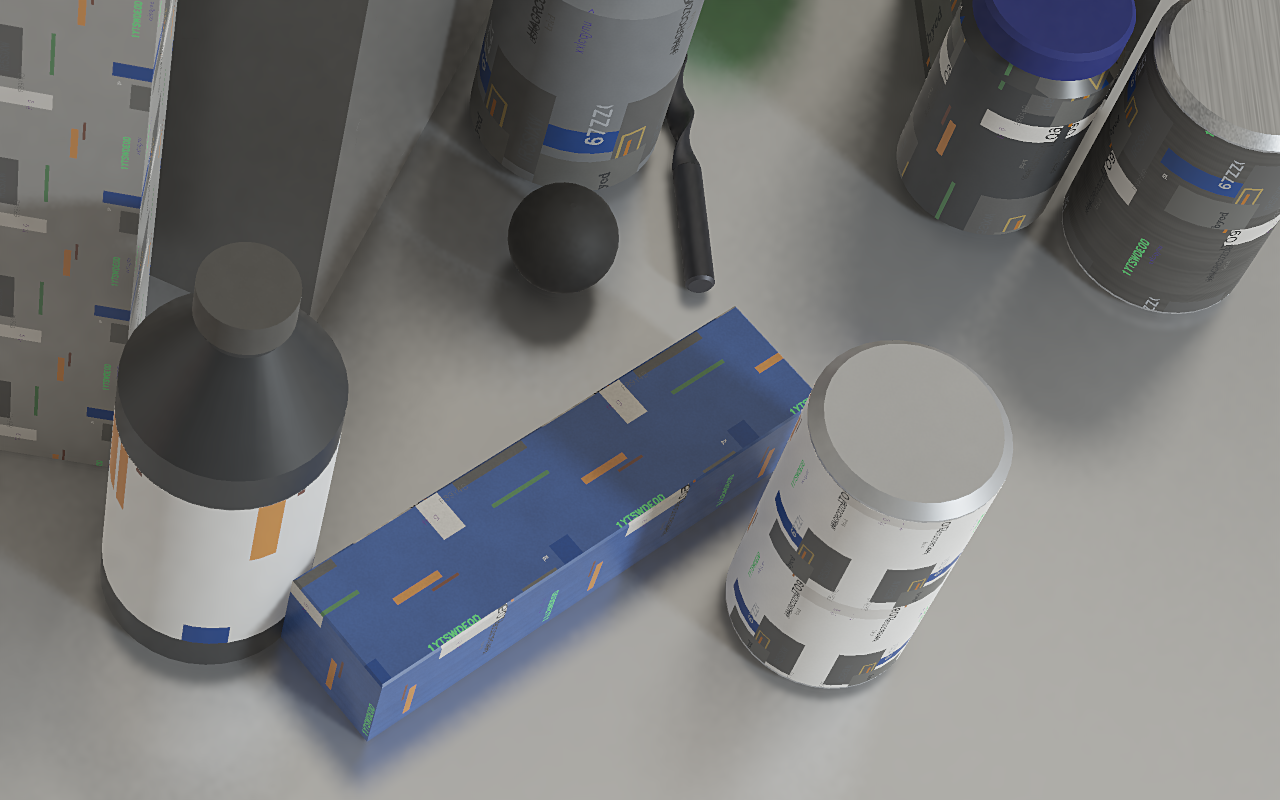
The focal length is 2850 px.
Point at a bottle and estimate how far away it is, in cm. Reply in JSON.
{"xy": [220, 460], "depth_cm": 82.3}
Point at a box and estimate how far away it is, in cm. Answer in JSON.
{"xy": [543, 523], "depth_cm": 93.0}
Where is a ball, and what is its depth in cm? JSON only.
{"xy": [563, 238], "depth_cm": 99.9}
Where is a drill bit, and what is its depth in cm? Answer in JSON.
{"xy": [689, 195], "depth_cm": 105.2}
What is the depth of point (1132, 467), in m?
1.040
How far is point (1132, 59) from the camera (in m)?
1.149
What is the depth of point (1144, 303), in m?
1.073
